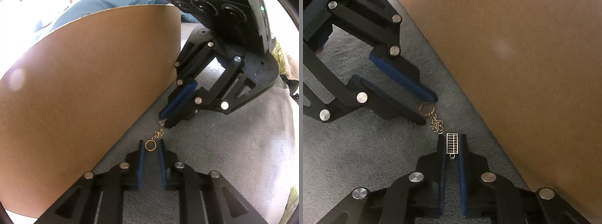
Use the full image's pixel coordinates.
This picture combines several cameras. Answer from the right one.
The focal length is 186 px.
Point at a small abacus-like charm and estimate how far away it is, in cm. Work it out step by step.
Position in the image: (452, 144)
Opposite edges: (452, 133), (452, 160)
Span in the image = 160 − 133 = 27 px
Actual span ≈ 1.7 cm
Distance = focal length × actual span / span in the image = 186 × 1.7 / 27 = 11.7 cm
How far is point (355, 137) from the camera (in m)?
0.119
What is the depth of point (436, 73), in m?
0.153
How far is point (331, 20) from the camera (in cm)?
10.0
